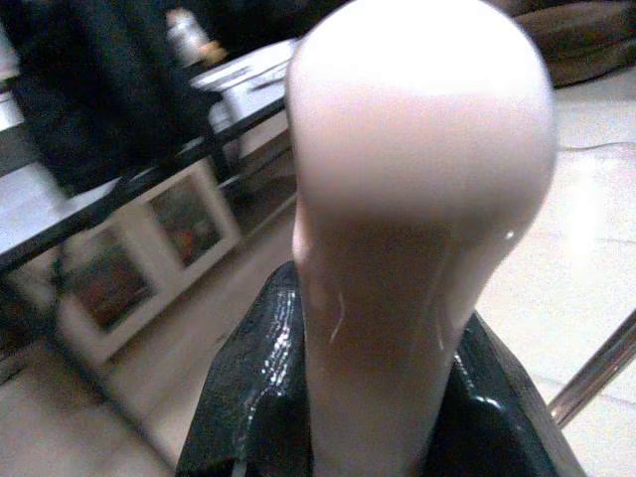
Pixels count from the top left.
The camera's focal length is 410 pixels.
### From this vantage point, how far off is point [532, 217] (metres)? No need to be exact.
0.06 metres

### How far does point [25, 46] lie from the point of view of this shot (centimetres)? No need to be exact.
52 centimetres

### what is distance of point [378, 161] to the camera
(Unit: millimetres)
53 millimetres

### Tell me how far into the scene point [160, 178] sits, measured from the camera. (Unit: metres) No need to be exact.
0.63 metres

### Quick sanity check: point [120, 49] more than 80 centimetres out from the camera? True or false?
false

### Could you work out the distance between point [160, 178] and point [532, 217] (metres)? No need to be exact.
0.63 metres

